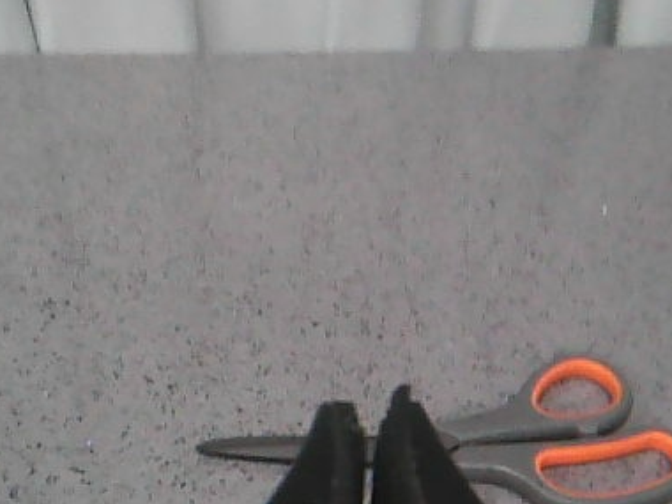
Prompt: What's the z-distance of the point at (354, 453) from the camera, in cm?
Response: 9.7 centimeters, roughly.

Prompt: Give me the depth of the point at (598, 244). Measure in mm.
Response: The point at (598, 244) sits about 472 millimeters away.

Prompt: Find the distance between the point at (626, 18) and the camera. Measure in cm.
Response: About 64.8 centimeters.

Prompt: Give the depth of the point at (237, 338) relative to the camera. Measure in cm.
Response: The camera is 40.9 centimeters from the point at (237, 338).

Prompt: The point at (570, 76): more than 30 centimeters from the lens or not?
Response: Yes.

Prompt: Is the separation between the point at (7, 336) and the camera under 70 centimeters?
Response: Yes.

